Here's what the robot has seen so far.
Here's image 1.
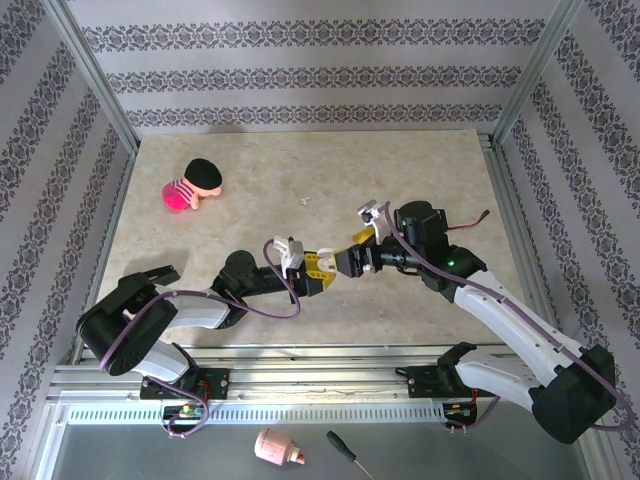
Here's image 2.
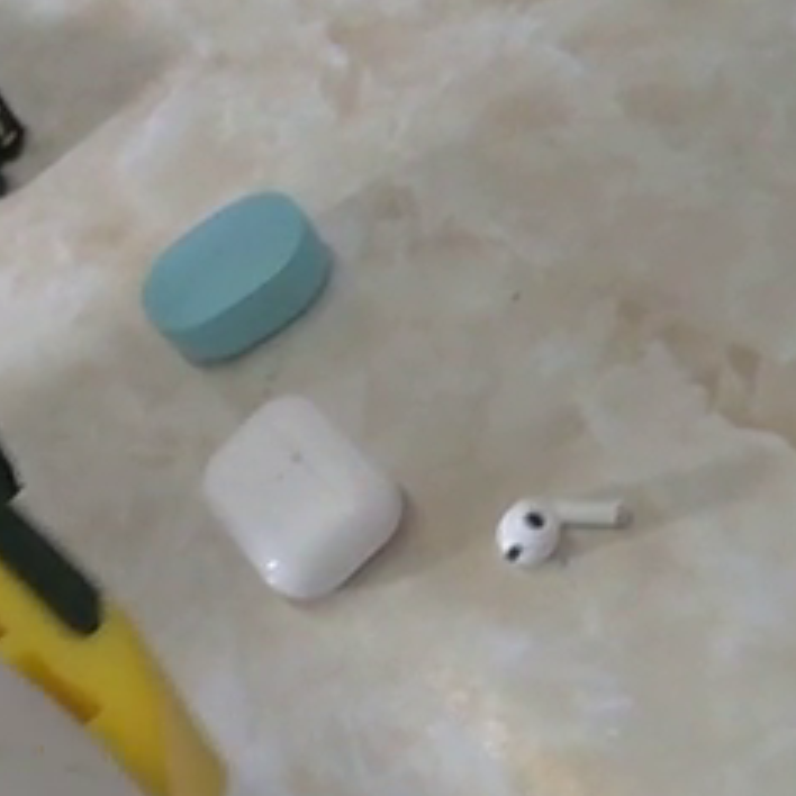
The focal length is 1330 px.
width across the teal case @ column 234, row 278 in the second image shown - 5.7 centimeters.
